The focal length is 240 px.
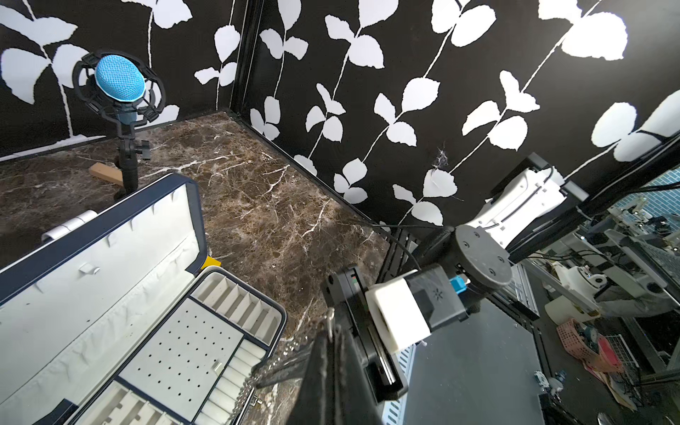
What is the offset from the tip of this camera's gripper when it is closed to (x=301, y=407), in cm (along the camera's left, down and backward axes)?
(0.8, -0.4, 3.6)

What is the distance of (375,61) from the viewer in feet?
2.087

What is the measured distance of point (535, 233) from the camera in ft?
2.106

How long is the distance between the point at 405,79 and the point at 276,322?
61.0 cm

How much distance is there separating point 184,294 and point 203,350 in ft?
0.268

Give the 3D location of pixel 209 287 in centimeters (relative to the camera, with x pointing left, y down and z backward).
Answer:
(19.7, 12.1, -37.9)

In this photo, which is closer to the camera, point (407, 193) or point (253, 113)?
point (407, 193)

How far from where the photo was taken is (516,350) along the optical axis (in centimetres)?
69.5

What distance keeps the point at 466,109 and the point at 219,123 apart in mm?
722

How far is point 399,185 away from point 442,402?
1.702 feet

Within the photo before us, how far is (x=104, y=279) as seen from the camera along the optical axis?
0.827 ft

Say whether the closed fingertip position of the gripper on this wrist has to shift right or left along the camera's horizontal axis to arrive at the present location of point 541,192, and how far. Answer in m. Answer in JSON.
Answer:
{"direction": "right", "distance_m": 0.279}

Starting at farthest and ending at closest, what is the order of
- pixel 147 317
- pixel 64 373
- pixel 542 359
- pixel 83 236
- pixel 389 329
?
pixel 542 359 > pixel 147 317 > pixel 64 373 > pixel 83 236 > pixel 389 329

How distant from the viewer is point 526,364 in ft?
2.210

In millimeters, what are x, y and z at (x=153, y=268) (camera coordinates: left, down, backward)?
(238, 77, -314)

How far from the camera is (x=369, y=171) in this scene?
787mm

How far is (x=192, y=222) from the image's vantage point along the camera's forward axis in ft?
1.168

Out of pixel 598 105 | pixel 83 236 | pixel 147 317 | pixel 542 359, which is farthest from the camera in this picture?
pixel 542 359

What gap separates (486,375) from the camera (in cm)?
59.2

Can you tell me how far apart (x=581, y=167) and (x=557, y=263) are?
76.6 centimetres

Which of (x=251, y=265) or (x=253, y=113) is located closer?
(x=251, y=265)

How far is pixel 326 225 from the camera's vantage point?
0.685 metres

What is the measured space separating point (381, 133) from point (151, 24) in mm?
603

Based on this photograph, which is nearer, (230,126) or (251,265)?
(251,265)

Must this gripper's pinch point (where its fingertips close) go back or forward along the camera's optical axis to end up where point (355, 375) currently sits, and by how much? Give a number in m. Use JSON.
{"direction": "back", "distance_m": 0.027}

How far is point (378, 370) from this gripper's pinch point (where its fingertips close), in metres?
0.100

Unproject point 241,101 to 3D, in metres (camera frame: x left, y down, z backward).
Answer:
(0.343, -0.364, -0.885)
